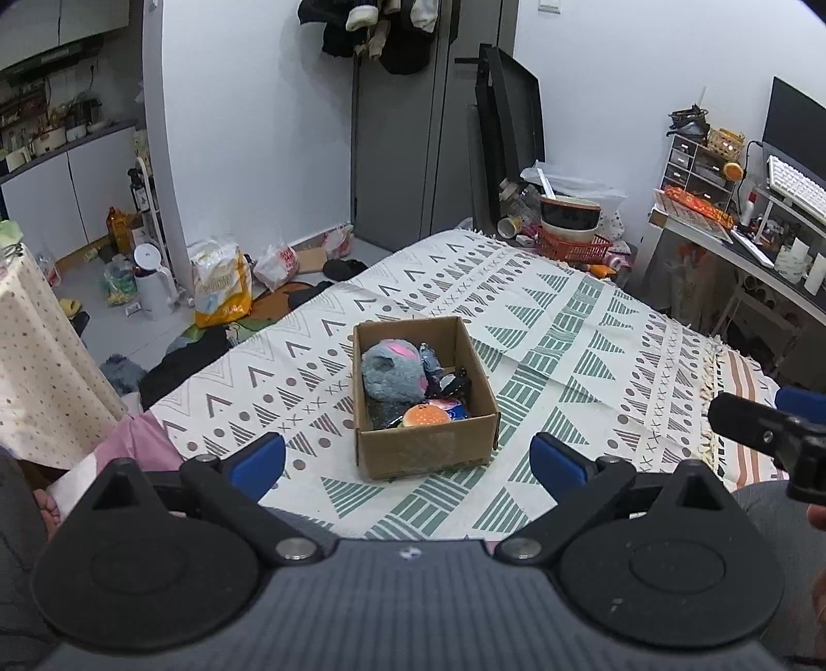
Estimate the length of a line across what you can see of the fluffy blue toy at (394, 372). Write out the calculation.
Real size ≈ 8.5 cm
Endpoints: (394, 339), (394, 402)
Size in the image = 402 - 339 = 63 px
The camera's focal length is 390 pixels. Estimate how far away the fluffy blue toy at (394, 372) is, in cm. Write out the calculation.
Depth = focal length × real size / size in the image = 390 × 8.5 / 63 = 52.6 cm
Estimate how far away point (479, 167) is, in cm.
98.3
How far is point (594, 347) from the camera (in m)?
0.64
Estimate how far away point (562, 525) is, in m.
0.07
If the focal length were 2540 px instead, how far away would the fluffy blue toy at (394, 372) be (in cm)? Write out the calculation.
Depth = focal length × real size / size in the image = 2540 × 8.5 / 63 = 342.7 cm
